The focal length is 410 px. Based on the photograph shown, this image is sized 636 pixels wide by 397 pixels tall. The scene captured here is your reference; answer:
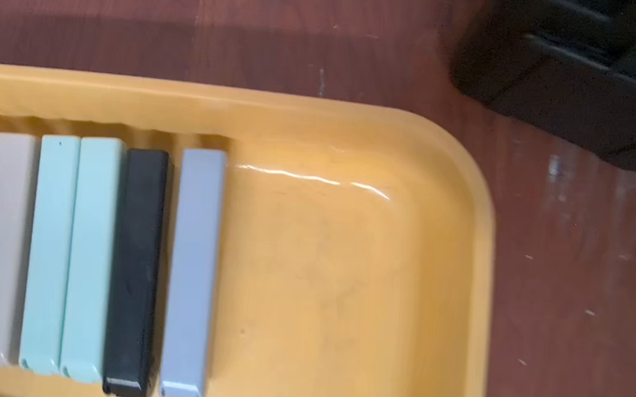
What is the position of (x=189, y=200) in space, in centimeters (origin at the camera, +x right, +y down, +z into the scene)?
(-7.8, 0.1, 23.6)

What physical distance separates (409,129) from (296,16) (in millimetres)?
137

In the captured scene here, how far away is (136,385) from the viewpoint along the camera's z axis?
21.9 centimetres

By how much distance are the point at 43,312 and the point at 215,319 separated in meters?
0.11

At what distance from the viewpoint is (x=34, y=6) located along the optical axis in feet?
0.92

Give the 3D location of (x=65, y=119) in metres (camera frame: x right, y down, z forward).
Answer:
(-0.171, -0.051, 0.250)

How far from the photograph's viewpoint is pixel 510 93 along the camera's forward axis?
0.26 m

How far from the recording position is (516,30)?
205mm

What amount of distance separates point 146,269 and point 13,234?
9.0cm

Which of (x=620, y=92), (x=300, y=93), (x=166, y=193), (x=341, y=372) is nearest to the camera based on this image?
(x=620, y=92)

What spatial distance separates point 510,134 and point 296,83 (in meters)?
0.14

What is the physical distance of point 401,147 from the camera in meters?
0.23

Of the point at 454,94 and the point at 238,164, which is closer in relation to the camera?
the point at 238,164

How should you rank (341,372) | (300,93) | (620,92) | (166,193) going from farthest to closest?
(300,93), (341,372), (166,193), (620,92)

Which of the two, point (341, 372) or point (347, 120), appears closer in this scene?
point (347, 120)

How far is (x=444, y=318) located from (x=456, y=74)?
0.14 metres

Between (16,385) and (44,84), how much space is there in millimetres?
191

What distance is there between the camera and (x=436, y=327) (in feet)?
0.77

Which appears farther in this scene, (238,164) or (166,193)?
(238,164)

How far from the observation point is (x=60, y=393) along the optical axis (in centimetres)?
24.2

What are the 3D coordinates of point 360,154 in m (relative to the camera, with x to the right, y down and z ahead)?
(0.022, -0.024, 0.257)

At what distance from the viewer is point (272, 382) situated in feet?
0.85

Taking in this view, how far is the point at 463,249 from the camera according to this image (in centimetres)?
21.9
